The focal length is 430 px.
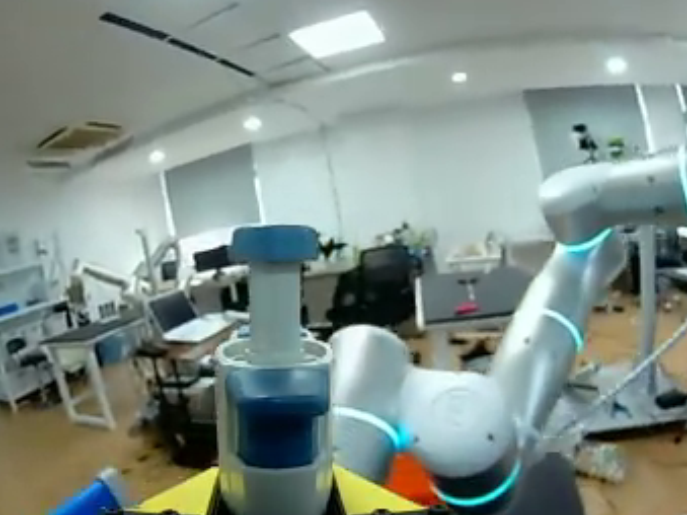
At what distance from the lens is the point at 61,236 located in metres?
4.52

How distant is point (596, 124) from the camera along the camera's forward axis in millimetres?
4586

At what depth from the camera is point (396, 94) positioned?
4.62m

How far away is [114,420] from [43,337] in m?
1.91

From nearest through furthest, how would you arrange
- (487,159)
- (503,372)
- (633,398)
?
(503,372)
(633,398)
(487,159)

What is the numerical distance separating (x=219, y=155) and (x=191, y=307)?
12.955 ft

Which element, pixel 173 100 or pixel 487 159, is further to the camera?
pixel 487 159

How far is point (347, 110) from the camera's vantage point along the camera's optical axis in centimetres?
503.2

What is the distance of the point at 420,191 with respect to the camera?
524.1 cm

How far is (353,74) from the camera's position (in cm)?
370.0

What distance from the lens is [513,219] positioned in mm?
5000

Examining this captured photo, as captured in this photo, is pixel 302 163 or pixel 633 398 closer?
pixel 633 398

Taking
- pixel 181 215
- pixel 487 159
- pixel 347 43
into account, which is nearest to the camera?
pixel 347 43

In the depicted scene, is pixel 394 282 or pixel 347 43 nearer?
pixel 347 43

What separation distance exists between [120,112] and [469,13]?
3090 mm

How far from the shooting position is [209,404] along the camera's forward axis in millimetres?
2605

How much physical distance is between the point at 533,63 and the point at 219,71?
3025mm

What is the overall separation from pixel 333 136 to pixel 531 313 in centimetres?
522.0

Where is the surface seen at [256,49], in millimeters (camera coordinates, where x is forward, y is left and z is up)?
(2981, 599, 1608)

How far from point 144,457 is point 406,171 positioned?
4.28m

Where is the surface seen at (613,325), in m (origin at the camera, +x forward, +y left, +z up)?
(3.475, -2.585, -0.539)

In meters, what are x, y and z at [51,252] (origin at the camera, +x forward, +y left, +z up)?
(4.355, 3.491, 0.154)

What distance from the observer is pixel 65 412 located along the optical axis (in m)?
3.12
